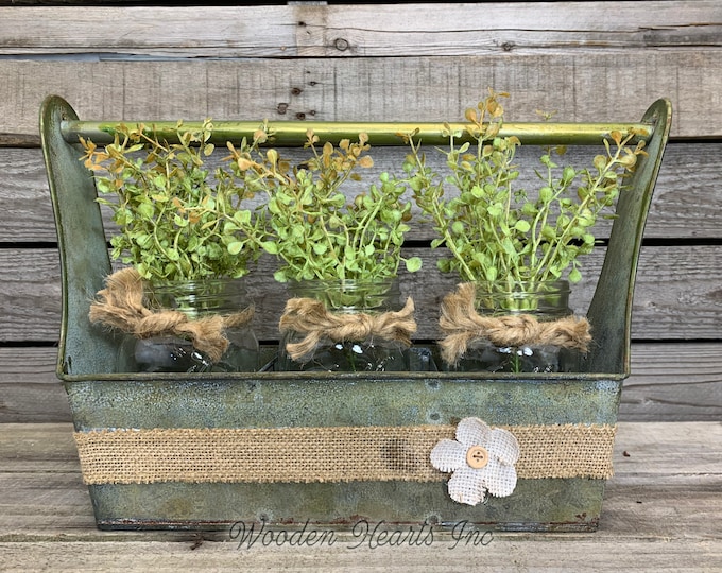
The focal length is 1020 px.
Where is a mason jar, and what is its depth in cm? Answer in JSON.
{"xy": [196, 310], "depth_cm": 65.1}
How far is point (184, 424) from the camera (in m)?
0.62
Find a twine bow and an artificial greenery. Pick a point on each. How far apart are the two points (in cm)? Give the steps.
Twine bow: pixel (159, 322), depth ≈ 61.6 cm
Artificial greenery: pixel (506, 209), depth ≈ 65.0 cm
Offset across the image ≈ 22.6 cm
Depth offset = 65.0 − 61.6 = 3.4 cm
Total distance = √(offset across the image² + depth offset²) = √(22.6² + 3.4²) = 22.9 cm
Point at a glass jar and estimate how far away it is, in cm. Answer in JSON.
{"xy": [518, 351], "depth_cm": 63.8}
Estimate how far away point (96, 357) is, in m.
0.66
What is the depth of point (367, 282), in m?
0.63
